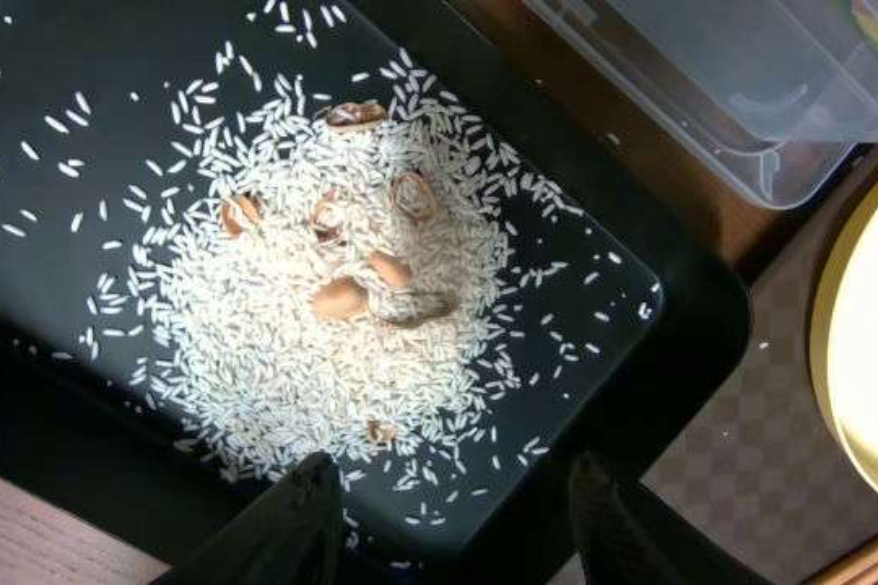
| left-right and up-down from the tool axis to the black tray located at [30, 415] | 5.4 in left; 1.5 in down |
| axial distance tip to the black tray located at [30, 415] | 2.5 in |
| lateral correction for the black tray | 5.4 in left |
